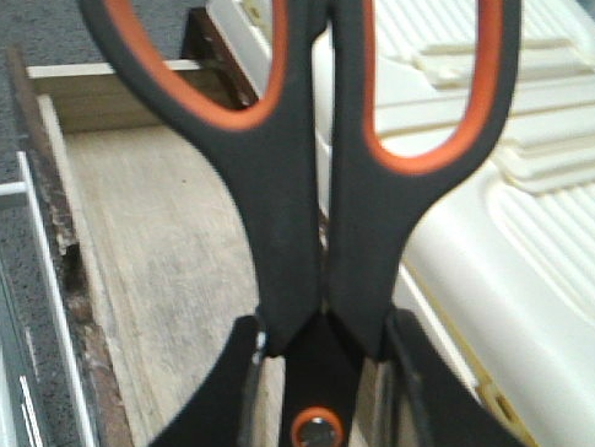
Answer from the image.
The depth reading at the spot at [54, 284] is 0.272 m.
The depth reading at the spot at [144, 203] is 0.366 m.
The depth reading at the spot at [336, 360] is 0.116 m.
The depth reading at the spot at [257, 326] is 0.109 m.
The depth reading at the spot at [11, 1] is 0.626 m.
